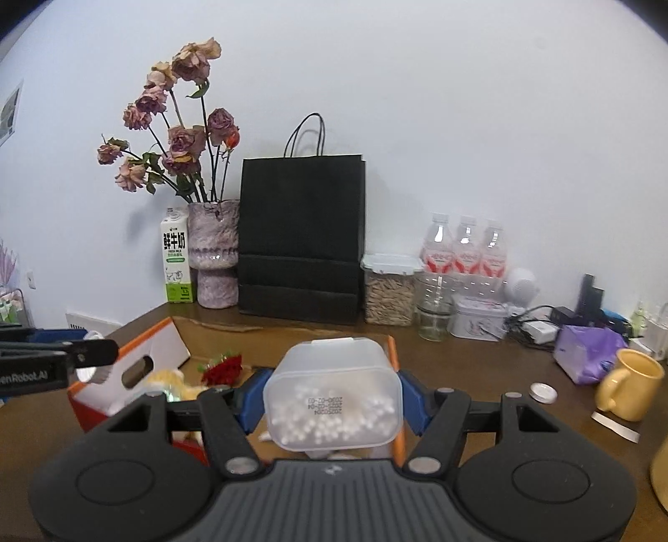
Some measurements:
Prompt: What is the direct line distance between the spot at (415, 94) and the spot at (391, 103)? Answer in centimetres. Round it. Return JSON.
Response: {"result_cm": 6}

Prompt: Calculate the distance from the spot at (590, 392) to the spot at (231, 426). Answer in centimetres. Round it. Return JSON.
Response: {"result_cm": 53}

Prompt: Measure the spot at (164, 259) to the spot at (273, 171), straight line. Answer in centimetres. Round it. Return JSON.
Response: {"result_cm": 34}

Prompt: Work out which of the spot at (273, 171) and the spot at (231, 426) is closer to the camera. Return JSON.
Response: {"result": "spot at (231, 426)"}

Prompt: Along the viewing direction, how far away is the spot at (391, 103)? Answer in centimetres. Round it. Return JSON.
Response: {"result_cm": 56}

Prompt: Tell me how far into the scene the spot at (550, 196) sits, measured from the camera. Answer in centimetres. Round it. Return JSON.
Response: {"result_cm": 55}

Prompt: checking depth order, the spot at (415, 94) or the spot at (164, 259) nearer the camera? Return JSON.
Response: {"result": "spot at (415, 94)"}

